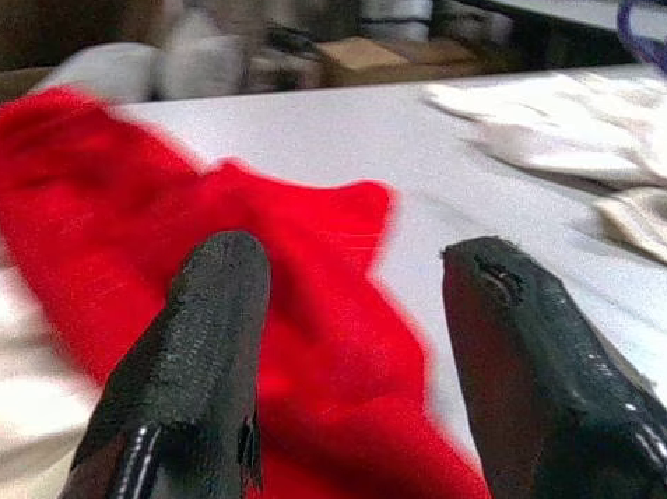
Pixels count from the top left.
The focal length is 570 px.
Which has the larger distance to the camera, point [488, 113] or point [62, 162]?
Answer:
point [488, 113]
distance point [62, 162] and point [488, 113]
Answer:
roughly 37.2 cm
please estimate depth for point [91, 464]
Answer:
roughly 5.7 cm
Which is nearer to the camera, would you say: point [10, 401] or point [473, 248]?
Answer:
point [473, 248]
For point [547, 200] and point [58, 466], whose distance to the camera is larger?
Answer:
point [547, 200]
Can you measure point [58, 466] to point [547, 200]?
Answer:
roughly 32.7 cm
